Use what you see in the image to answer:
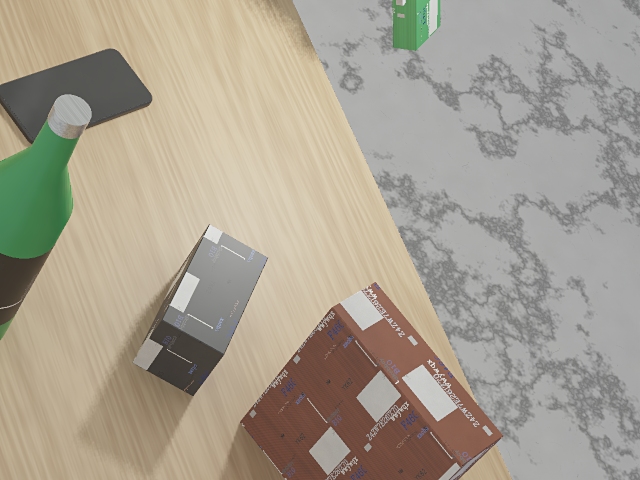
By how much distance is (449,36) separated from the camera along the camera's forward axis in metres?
3.181

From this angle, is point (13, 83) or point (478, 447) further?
point (13, 83)

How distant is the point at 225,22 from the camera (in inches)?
76.26

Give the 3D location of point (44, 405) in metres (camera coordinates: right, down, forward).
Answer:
(-0.242, 0.145, 1.567)

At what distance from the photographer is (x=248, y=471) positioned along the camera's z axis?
5.313 ft

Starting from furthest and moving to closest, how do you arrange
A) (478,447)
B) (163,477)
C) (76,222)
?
(76,222)
(163,477)
(478,447)

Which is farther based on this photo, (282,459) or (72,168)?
(72,168)

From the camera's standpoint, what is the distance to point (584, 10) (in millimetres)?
3393

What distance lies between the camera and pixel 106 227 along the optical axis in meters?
1.708

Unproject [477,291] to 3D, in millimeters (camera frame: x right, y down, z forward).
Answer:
(252, 82, 2855)

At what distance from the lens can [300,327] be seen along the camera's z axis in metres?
1.740

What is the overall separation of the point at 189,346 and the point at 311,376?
119mm

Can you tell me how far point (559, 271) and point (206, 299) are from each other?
1440 mm

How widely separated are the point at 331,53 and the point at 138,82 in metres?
1.231

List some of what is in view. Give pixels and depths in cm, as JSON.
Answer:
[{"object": "bottle", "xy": [36, 202], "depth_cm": 141.6}]

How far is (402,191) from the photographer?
114.59 inches

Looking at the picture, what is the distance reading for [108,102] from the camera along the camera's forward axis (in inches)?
70.41

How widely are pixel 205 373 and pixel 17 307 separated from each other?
184mm
